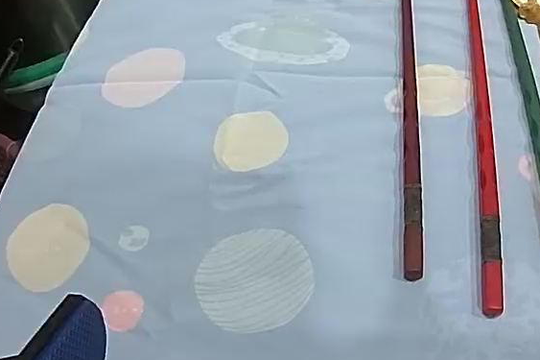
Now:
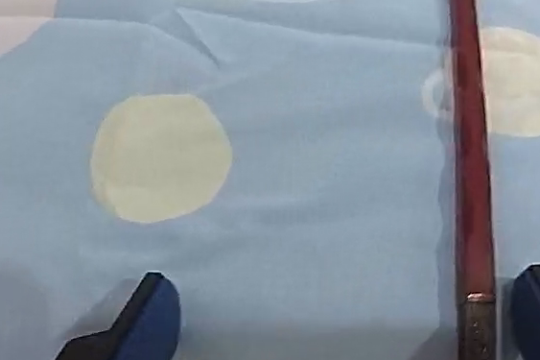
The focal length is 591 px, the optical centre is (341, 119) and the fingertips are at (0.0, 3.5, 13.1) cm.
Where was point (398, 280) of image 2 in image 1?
[371, 185]
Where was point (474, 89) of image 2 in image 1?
[411, 95]
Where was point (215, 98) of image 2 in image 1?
[277, 111]
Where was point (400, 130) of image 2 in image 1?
[373, 118]
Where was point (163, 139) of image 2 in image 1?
[251, 132]
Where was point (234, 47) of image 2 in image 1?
[285, 87]
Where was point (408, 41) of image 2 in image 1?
[378, 76]
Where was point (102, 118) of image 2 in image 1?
[217, 126]
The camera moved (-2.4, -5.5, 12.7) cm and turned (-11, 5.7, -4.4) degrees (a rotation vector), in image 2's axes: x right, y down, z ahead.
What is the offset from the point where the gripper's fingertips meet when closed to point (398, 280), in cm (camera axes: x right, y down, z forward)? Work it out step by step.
Match in image 1: (371, 185)
Lens distortion: small
Corrected for the turn = (371, 185) rotated by (11, -5.7, 4.4) degrees = (311, 71)
Shift in y = 71 - 280 = -209 px
Pixels from centre = 71 - 119 = -48 px
Depth = (focal length * move down - pixels from centre * move ahead) / shift = (591 * (-5.5) - (-48) * 12.7) / (-209) = (-3250.5 - (-609.6)) / (-209) = -2640.9 / (-209) = 12.6 cm
Right of the camera = (x - centre x) * depth / focal length = (398 - 341) * 12.6 / 591 = 1.2 cm
Down from the camera = (y - centre y) * depth / focal length = (280 - 119) * 12.6 / 591 = 3.4 cm
Offset = (right, down, depth) - fingertips = (1.2, 3.4, 12.6) - (0.0, 3.5, 13.1) = (1.2, -0.1, -0.5) cm
If I closed now, would that point be between the fingertips? yes
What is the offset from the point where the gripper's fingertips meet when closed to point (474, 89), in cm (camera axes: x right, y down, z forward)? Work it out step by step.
Match in image 1: (411, 95)
Lens distortion: small
Corrected for the turn = (411, 95) rotated by (11, -5.7, 4.4) degrees = (359, -17)
Shift in x = 359 - 474 = -115 px
Pixels from centre = 359 - 341 = 18 px
Depth = (focal length * move right - pixels from centre * move ahead) / shift = (591 * (-2.4) - 18 * 12.7) / (-115) = (-1418.4 - 228.6) / (-115) = -1647 / (-115) = 14.3 cm
Right of the camera = (x - centre x) * depth / focal length = (474 - 341) * 14.3 / 591 = 3.2 cm
Down from the camera = (y - centre y) * depth / focal length = (89 - 119) * 14.3 / 591 = -0.7 cm
Offset = (right, down, depth) - fingertips = (3.2, -0.7, 14.3) - (0.0, 3.5, 13.1) = (3.2, -4.2, 1.2) cm
If I closed now, would that point be between the fingertips? no
